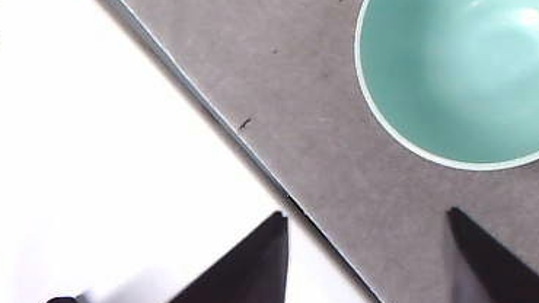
[request] Distance the end effector must still advance to come level with the teal bowl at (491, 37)? Roughly is fine.
[reply] 22 centimeters
[request] Does the end effector need a leftward or rightward shift to align with the teal bowl?
[reply] right
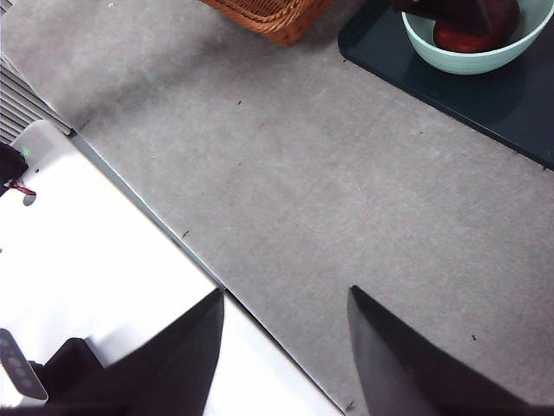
[request] Distance the end effector must still advance to come level with the teal bowl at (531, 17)? Roughly is fine.
[reply] 26 centimeters
[request] Does the end effector need a leftward or rightward shift to align with the dark tray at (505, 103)?
[reply] right
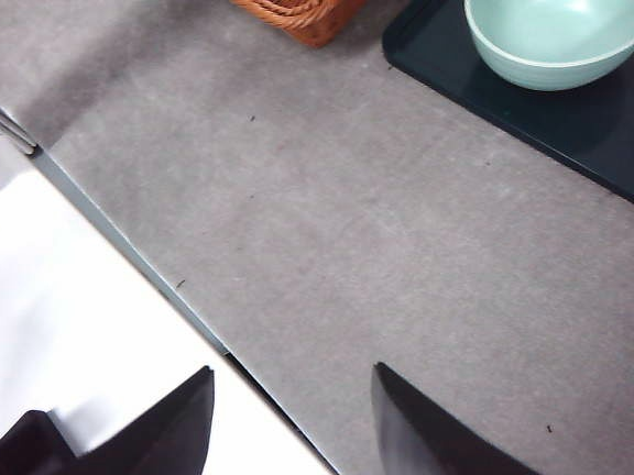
[request] Distance the end effector must still advance to come level with the teal bowl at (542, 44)? Roughly is fine.
[reply] 30 centimeters
[request] Does the end effector need a leftward or rightward shift to align with the teal bowl?
[reply] right
